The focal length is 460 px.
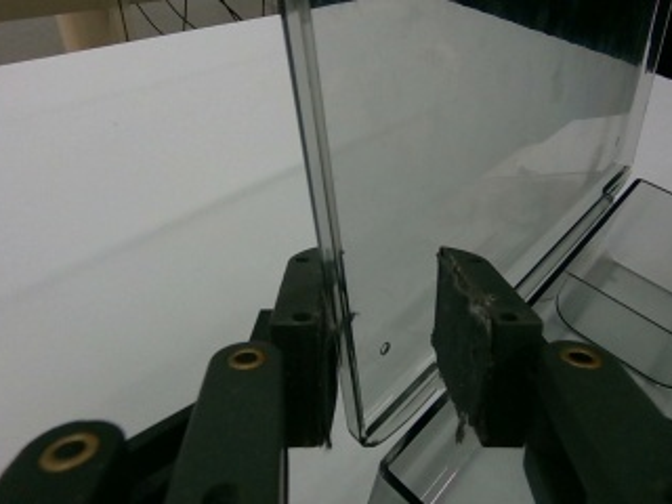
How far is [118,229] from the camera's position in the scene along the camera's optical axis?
215mm

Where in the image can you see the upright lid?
(471, 135)

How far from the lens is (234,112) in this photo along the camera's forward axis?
1.019 ft

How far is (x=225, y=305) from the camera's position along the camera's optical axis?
18.9 cm

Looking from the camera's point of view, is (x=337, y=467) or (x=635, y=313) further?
(x=635, y=313)

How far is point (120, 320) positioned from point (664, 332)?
0.206m

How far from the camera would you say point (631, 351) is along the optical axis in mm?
175

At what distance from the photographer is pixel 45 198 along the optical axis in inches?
8.88

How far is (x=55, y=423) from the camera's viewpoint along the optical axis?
0.482 feet

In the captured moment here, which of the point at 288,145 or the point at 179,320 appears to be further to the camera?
the point at 288,145

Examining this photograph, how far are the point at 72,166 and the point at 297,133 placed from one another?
13.0cm

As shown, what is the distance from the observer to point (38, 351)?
0.165m

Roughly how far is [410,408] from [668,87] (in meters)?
0.451

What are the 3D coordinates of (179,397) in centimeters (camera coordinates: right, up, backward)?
(-5.4, -5.0, -15.7)

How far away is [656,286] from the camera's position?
0.213 meters

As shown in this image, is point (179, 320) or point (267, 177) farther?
point (267, 177)

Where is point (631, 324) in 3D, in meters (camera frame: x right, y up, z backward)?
(0.114, -0.028, -0.172)

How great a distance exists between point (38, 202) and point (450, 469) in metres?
0.217
